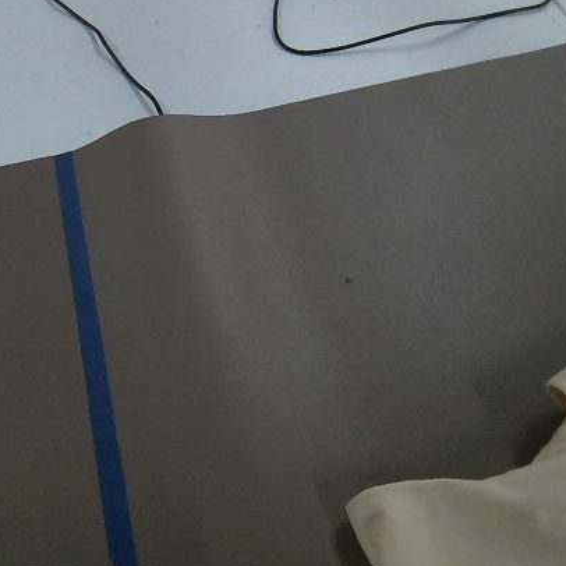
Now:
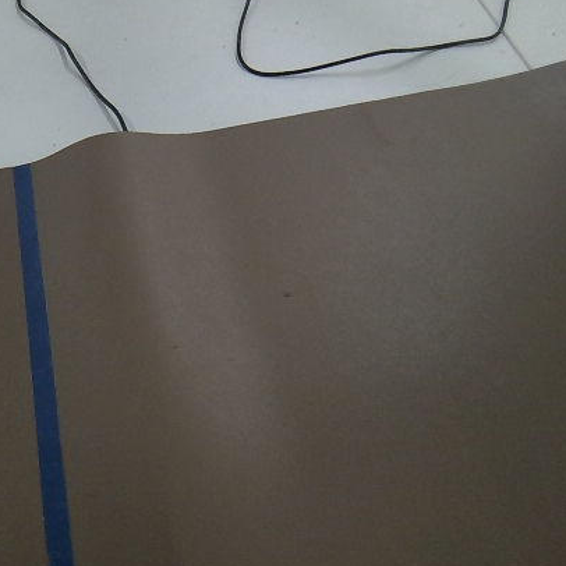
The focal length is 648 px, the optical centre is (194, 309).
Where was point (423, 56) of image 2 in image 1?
[469, 27]
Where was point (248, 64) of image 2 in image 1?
[286, 43]
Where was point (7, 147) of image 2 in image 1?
[42, 137]
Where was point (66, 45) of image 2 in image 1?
[97, 31]
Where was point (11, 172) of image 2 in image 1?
[53, 160]
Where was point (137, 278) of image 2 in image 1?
[188, 267]
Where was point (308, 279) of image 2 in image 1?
[370, 263]
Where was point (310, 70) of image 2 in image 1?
[351, 46]
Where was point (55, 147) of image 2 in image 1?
[90, 135]
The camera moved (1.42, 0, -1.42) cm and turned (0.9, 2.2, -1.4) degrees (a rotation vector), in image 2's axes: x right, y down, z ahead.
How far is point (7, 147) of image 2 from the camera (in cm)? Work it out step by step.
Match in image 1: (42, 137)
Lens distortion: small
Corrected for the turn = (42, 137) rotated by (-0.9, -2.2, 1.4) degrees = (20, 142)
Disparity in x = 20 - 7 = 13 px
Pixels from centre = 20 - 194 = -174 px
Depth = (focal length × move right - pixels from centre × move ahead) / disparity = (648 × 1.42 - (-174) × (-1.42)) / 13 = (920.16 - 247.08) / 13 = 673.08 / 13 = 51.8 cm
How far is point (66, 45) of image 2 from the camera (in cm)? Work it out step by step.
Match in image 1: (97, 31)
Lens distortion: small
Corrected for the turn = (97, 31) rotated by (-0.9, -2.2, 1.4) degrees = (79, 39)
Disparity in x = 79 - 66 = 13 px
Pixels from centre = 79 - 194 = -115 px
Depth = (focal length × move right - pixels from centre × move ahead) / disparity = (648 × 1.42 - (-115) × (-1.42)) / 13 = (920.16 - 163.3) / 13 = 756.86 / 13 = 58.2 cm
